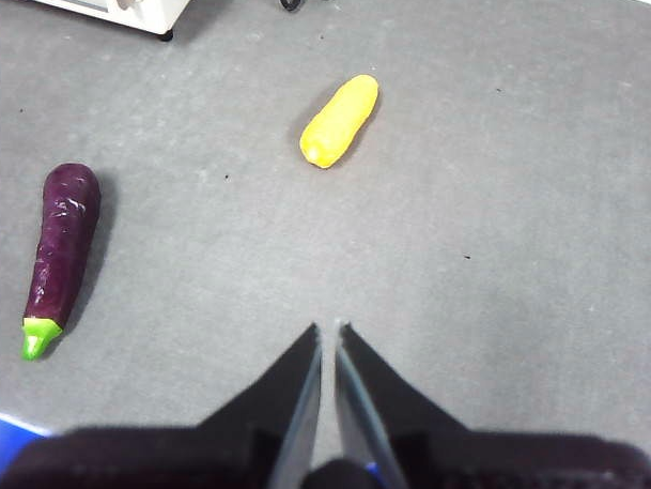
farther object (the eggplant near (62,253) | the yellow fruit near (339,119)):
the yellow fruit
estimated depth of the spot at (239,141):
19.6 inches
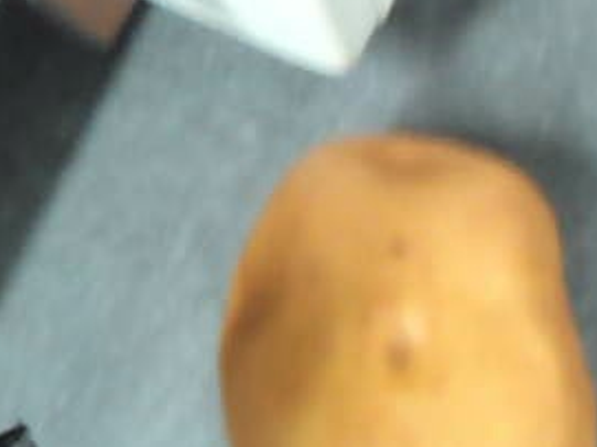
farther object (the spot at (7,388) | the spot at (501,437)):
the spot at (7,388)
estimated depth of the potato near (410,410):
5.6 inches
